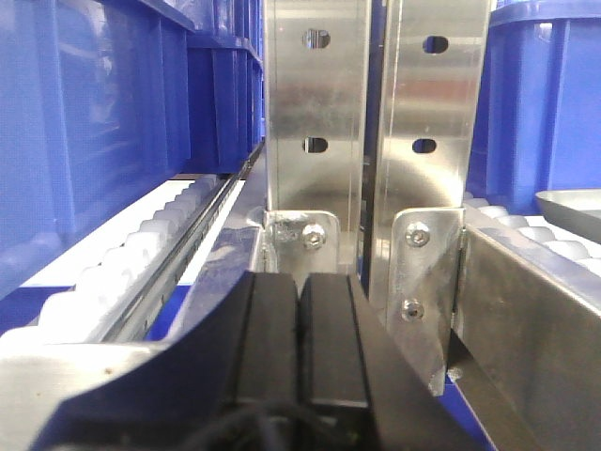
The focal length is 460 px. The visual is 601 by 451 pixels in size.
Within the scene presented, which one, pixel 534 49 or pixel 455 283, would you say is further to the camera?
pixel 534 49

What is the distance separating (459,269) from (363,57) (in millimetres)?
126

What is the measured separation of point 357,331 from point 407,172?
0.16 meters

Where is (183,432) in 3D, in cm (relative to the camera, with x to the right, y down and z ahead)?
(-1.2, 2.5, 5.2)

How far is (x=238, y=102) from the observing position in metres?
0.62

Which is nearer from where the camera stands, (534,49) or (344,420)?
(344,420)

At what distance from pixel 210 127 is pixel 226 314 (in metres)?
0.54

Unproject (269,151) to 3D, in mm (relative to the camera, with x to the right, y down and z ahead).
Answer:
(-9, -26, 224)

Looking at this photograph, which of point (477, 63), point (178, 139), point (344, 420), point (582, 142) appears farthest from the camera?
point (178, 139)

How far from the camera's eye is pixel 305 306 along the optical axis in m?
0.09

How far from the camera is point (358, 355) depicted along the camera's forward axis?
0.251 feet

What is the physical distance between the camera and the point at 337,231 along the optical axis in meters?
0.24

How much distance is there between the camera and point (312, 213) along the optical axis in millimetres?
234

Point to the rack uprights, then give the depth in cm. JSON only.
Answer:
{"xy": [315, 114], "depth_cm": 21.9}

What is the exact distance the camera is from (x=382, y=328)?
0.09m

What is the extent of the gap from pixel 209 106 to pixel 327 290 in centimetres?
53.0

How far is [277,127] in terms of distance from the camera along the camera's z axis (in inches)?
8.64

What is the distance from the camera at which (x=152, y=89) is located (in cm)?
41.6
